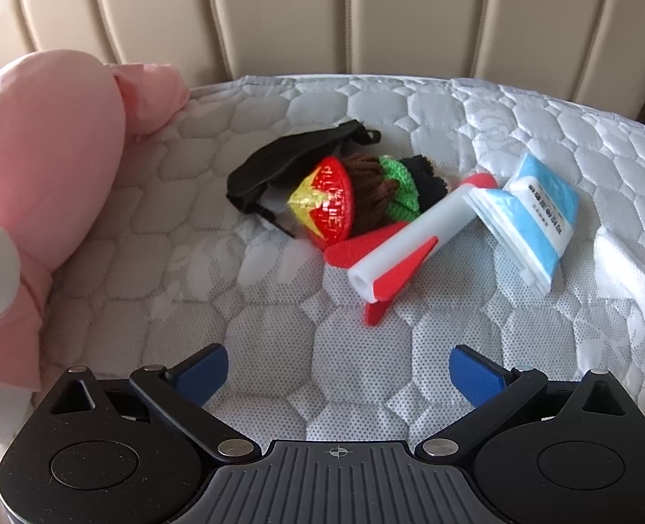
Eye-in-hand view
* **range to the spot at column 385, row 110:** 35.8 cm.
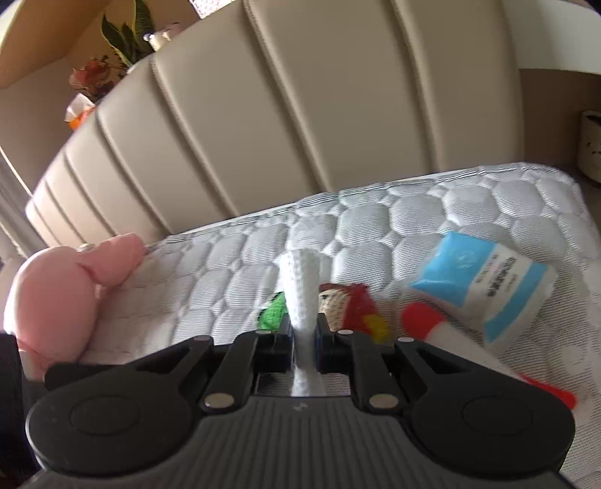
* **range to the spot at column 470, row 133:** 31.9 cm.
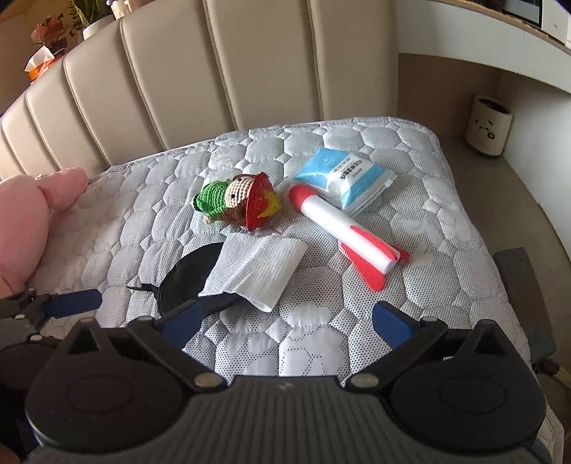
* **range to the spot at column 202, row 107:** 46.9 cm.
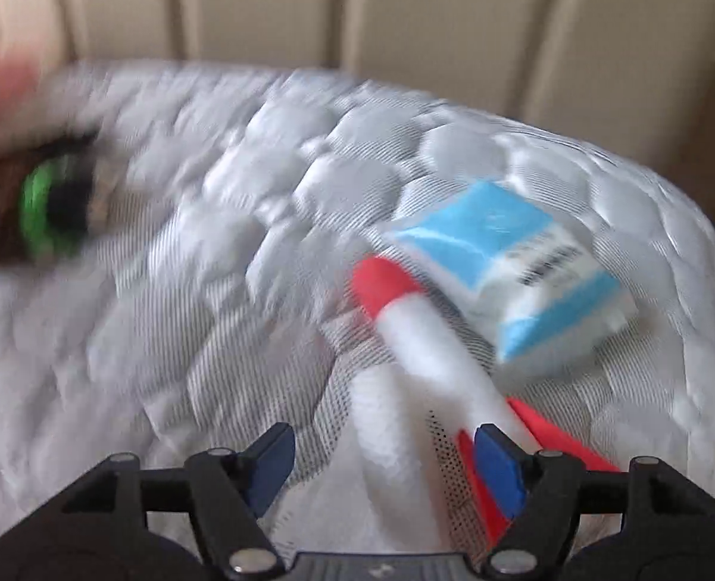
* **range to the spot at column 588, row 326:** 20.0 cm.
